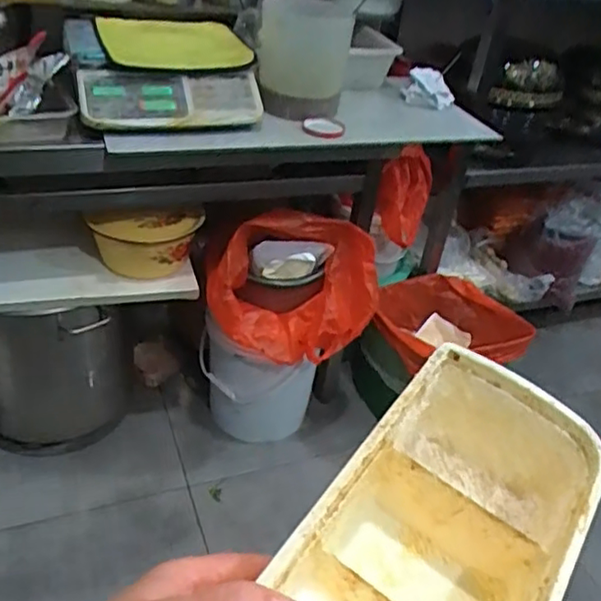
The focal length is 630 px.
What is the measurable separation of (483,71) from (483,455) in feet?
3.755

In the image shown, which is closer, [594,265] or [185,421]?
[185,421]

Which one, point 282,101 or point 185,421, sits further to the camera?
point 185,421

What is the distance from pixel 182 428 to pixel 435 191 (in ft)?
2.866

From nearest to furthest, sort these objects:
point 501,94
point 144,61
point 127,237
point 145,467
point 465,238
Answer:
point 144,61, point 127,237, point 501,94, point 145,467, point 465,238

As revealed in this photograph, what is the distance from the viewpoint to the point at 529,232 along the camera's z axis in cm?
187.1

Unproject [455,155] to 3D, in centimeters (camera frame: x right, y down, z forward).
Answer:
(34.3, -32.1, 140.9)

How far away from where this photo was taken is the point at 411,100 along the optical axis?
1.278m

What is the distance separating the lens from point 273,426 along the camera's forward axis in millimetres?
1539

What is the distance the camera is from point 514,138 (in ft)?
4.977

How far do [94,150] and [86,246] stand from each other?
33.8 centimetres

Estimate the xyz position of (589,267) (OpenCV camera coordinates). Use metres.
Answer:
(0.849, -0.096, 1.866)

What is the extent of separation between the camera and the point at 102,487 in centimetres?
148.2

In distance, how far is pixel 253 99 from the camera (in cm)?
105.7

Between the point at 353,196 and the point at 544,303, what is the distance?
2.925 ft

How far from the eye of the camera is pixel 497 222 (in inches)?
76.37

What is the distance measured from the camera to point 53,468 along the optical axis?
5.114 ft

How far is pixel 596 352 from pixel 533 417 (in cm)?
178.0

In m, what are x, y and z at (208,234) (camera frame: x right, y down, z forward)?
(-0.199, -0.142, 1.366)

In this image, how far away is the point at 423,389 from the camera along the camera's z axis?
0.346 m

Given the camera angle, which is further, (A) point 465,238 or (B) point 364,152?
(A) point 465,238

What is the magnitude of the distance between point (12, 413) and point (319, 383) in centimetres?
71.5

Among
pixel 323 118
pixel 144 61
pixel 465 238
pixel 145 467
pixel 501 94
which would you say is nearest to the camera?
pixel 144 61
